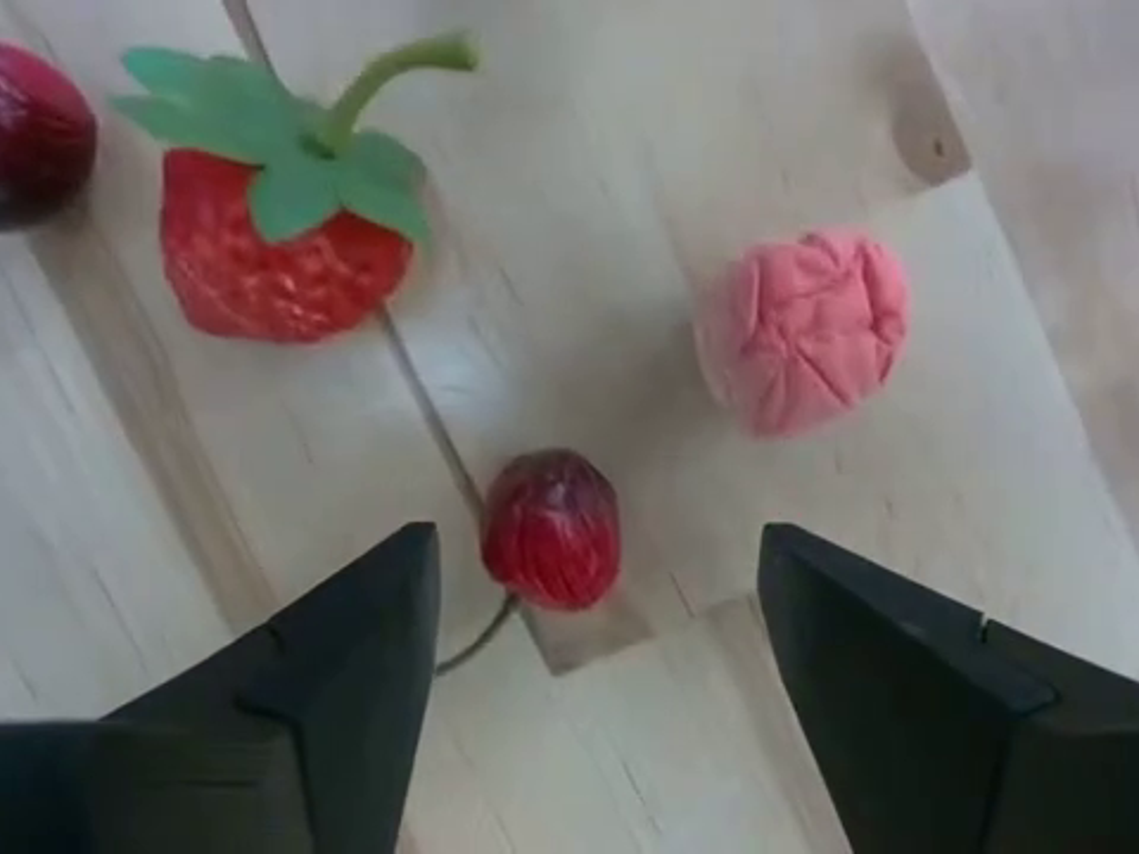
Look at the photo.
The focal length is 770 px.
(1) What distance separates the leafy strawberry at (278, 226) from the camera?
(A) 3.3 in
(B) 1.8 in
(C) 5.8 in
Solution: A
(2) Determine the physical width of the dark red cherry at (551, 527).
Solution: 0.8 in
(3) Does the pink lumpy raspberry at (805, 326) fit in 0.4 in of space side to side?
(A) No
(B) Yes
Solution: A
